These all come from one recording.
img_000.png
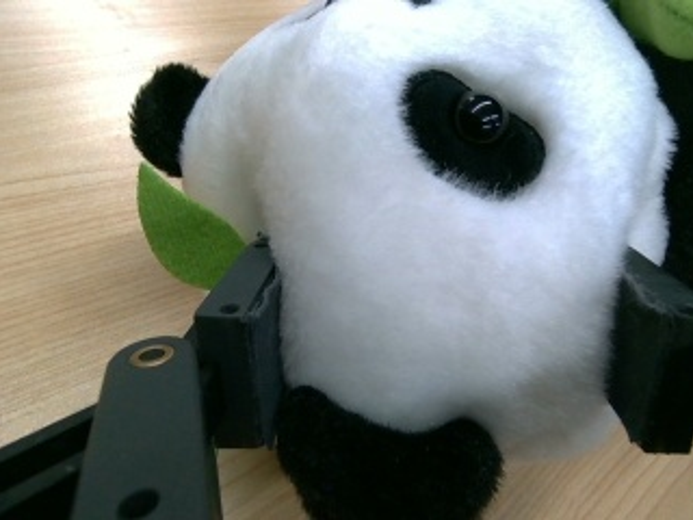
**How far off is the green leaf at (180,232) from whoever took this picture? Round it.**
11 cm

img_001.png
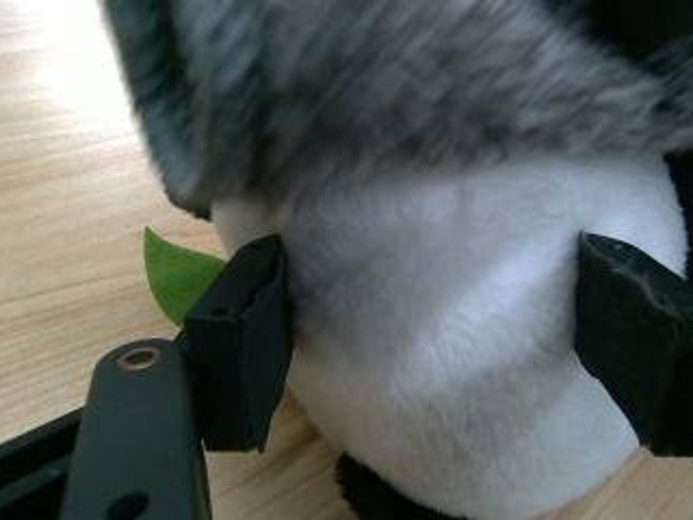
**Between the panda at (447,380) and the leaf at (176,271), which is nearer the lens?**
The panda

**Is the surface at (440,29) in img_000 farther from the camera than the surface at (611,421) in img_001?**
Nope

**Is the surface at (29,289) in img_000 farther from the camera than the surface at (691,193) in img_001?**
Yep

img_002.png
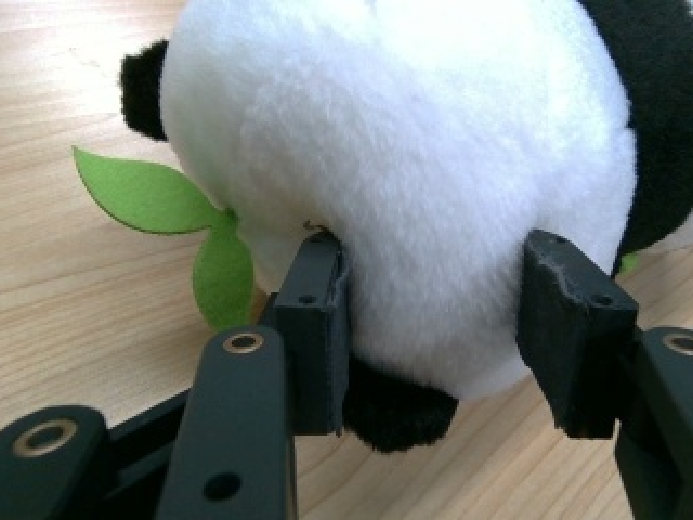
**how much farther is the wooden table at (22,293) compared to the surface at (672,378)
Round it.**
10 cm

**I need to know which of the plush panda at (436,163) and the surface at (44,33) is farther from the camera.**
The surface at (44,33)

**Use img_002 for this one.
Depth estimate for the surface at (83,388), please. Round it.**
14 cm

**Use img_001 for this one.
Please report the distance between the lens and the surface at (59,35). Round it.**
24 cm

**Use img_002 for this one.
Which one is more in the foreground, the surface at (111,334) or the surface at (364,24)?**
The surface at (364,24)

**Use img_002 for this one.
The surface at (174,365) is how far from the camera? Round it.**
15 cm

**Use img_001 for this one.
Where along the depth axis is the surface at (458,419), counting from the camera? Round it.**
9 cm

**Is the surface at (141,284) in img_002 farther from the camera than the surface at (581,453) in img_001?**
Yep

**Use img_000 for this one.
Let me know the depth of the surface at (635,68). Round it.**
7 cm

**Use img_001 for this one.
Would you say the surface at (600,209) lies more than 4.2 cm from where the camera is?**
Yep

